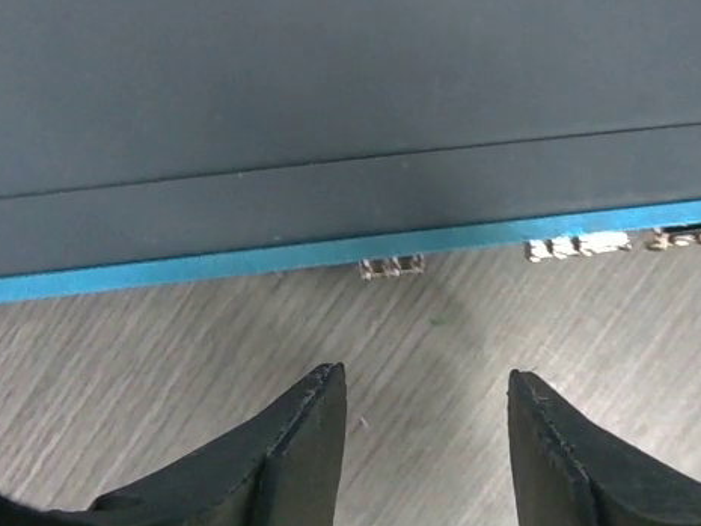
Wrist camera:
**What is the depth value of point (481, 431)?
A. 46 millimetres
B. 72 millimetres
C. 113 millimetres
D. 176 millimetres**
D.

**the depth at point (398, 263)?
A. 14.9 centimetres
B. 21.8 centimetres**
A.

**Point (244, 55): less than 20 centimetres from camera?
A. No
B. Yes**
B.

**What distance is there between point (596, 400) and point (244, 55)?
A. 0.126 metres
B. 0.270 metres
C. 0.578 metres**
A.

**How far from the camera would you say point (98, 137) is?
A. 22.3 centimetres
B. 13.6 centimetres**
B.

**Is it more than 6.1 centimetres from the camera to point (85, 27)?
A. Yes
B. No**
A.

